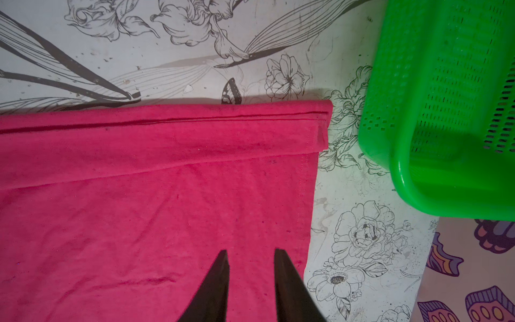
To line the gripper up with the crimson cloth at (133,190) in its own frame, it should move 14.3cm left and 3.9cm down.
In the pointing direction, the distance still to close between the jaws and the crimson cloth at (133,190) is 11.1cm.
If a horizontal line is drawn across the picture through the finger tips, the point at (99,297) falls below it.
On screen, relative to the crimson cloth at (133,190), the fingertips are lower.
